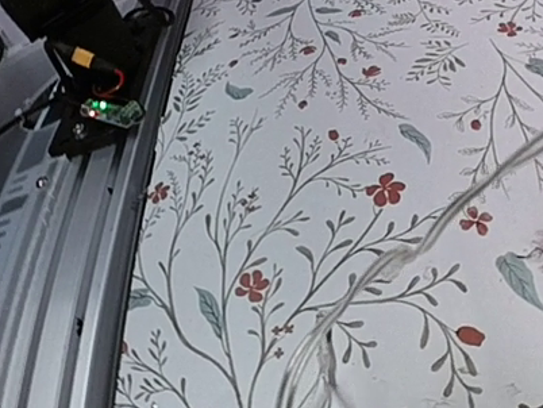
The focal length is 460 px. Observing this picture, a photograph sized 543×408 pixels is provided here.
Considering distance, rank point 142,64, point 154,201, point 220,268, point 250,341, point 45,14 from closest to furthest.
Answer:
point 250,341 → point 220,268 → point 154,201 → point 45,14 → point 142,64

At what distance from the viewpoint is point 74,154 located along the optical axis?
0.316 meters

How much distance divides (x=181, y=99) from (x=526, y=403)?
281 millimetres

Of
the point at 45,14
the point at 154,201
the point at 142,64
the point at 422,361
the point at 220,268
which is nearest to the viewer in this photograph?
the point at 422,361

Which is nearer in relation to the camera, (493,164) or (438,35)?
(493,164)

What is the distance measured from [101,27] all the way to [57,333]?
0.758 feet

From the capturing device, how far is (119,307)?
0.218 m

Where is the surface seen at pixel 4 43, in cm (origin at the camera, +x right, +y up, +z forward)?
(-37.7, 23.2, 55.4)

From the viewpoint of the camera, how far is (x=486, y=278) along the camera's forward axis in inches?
6.75

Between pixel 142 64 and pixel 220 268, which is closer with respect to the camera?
pixel 220 268

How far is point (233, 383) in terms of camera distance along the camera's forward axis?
6.95 inches

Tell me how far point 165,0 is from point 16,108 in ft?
0.651

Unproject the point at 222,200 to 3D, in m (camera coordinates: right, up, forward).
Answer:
(-0.026, 0.002, 0.243)

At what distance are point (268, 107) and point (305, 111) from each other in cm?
2.6

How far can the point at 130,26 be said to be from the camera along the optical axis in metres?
0.403

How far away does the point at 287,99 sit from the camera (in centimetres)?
28.3

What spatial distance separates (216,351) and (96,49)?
258 millimetres

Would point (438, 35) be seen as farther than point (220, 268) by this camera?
Yes

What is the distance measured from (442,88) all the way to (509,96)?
0.131 feet

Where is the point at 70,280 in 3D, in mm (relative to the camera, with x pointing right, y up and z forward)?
(-113, -42, 240)

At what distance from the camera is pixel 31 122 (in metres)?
0.381

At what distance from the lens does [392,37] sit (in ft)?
0.970

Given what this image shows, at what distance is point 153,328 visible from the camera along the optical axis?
20.4 cm
